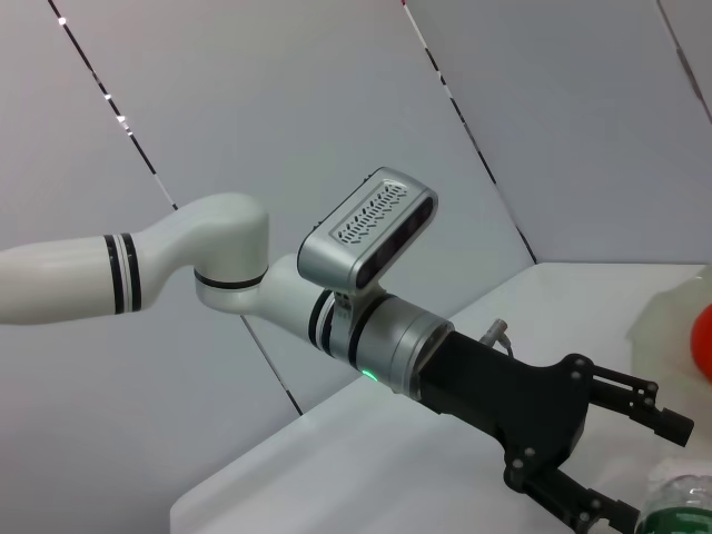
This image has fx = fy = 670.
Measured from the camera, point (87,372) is 84 centimeters away.
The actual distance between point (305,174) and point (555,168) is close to 32 centimeters.
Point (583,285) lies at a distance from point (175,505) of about 56 centimeters.
